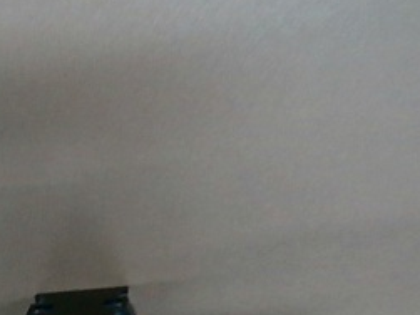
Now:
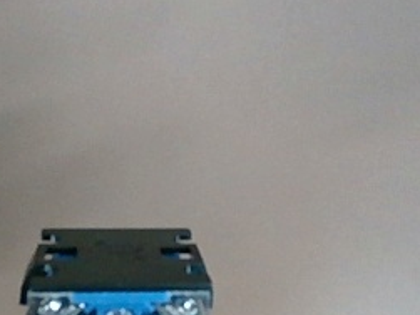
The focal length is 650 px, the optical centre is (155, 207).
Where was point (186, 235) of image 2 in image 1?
moved
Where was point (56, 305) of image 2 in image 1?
moved
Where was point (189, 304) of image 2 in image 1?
moved
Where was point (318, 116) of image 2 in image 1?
out of view
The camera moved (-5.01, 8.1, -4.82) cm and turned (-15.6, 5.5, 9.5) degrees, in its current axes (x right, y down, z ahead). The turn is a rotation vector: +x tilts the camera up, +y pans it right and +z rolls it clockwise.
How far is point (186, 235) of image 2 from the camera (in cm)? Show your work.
Same point in image 1: it moved, so can't triangulate
Depth ≈ 15.1 cm
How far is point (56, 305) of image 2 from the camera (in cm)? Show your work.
Same point in image 1: it moved, so can't triangulate
Depth ≈ 12.1 cm
